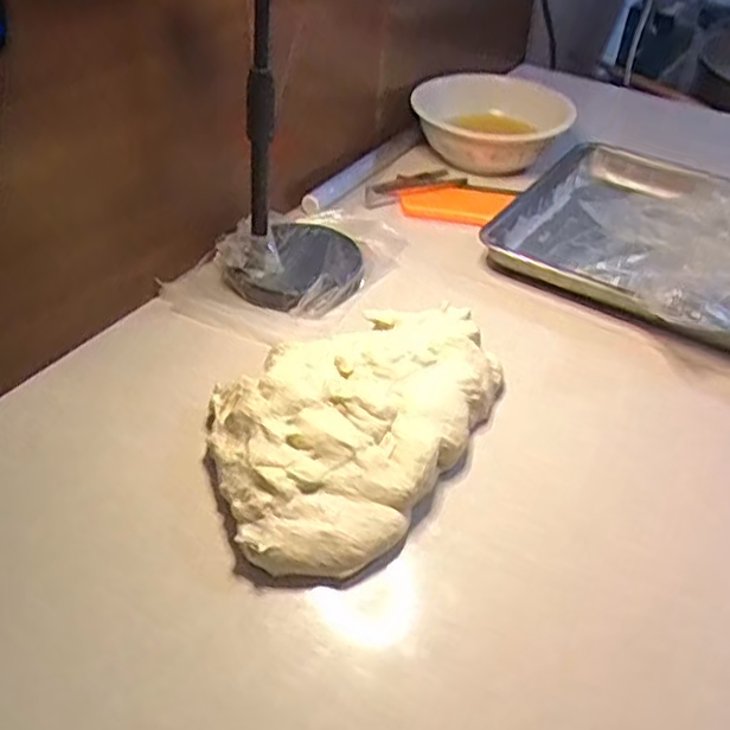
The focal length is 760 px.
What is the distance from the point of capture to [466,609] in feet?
2.077

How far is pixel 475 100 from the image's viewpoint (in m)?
1.179

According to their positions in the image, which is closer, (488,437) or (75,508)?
(75,508)

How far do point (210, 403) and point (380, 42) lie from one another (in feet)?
2.189

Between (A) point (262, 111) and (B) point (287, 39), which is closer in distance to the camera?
(A) point (262, 111)

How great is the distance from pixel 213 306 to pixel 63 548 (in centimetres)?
36.2

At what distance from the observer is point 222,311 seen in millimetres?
925

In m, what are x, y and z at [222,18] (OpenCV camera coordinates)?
(-0.144, -0.350, 0.767)

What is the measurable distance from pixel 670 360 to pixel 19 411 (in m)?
0.726

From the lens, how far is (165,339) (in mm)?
890

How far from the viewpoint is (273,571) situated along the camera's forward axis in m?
0.638

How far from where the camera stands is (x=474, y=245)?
98.4 cm

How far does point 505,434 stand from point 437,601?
23.3cm

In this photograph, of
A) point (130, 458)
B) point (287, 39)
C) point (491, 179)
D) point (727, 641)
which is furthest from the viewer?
point (491, 179)

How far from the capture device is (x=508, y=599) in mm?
651

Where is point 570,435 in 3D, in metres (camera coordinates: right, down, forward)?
(0.219, 0.075, 0.809)

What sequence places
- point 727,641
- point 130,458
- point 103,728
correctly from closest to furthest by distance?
point 103,728 → point 727,641 → point 130,458

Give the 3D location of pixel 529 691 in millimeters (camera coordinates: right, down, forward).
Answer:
(127, 252, 586)

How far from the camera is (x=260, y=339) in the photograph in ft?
2.878

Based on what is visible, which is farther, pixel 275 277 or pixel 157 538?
pixel 275 277

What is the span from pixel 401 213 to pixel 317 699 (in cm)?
70.2

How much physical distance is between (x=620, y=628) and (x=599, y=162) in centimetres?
79.0

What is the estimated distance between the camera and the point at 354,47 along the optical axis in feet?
3.991
